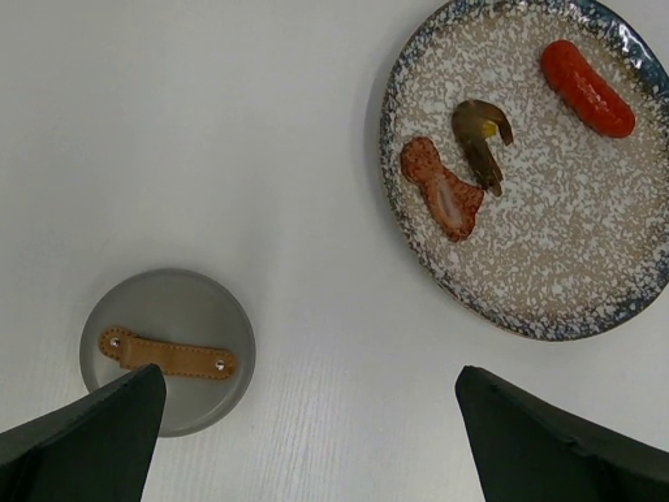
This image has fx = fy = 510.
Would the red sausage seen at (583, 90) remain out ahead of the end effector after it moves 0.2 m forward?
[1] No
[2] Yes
2
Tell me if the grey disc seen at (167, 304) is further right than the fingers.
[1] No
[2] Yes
1
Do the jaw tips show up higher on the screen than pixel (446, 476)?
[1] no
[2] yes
2
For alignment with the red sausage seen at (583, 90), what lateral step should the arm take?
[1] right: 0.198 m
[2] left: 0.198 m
1
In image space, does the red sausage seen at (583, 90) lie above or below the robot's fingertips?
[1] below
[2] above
2
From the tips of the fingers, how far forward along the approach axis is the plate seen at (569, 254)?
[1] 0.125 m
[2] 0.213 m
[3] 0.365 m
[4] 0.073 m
2
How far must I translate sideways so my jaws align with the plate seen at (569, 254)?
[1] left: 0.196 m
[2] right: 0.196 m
2
